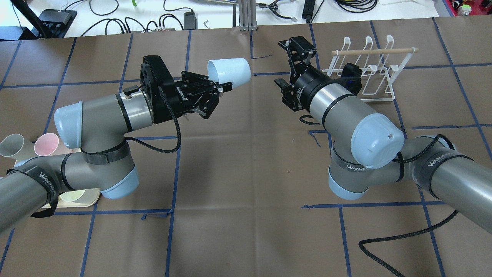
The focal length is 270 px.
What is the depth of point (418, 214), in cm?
75.1
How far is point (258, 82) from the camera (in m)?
0.965
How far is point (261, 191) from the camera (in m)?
0.804
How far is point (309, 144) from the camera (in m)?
0.862
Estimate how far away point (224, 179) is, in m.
0.831
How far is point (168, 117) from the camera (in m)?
0.527
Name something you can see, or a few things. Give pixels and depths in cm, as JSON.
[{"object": "aluminium frame post", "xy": [248, 23], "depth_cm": 103.6}, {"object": "black power adapter", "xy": [190, 24], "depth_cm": 118.4}]
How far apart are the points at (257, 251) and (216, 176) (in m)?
0.249
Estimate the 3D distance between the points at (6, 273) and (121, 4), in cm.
116.0
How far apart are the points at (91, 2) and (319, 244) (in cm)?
147.0
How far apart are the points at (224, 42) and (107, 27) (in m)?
0.562
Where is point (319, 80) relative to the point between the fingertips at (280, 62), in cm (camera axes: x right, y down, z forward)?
5.3, 7.0, -13.5
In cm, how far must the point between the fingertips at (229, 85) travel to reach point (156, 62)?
17.5
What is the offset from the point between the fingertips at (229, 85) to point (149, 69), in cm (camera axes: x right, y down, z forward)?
-12.8, 0.0, -14.0
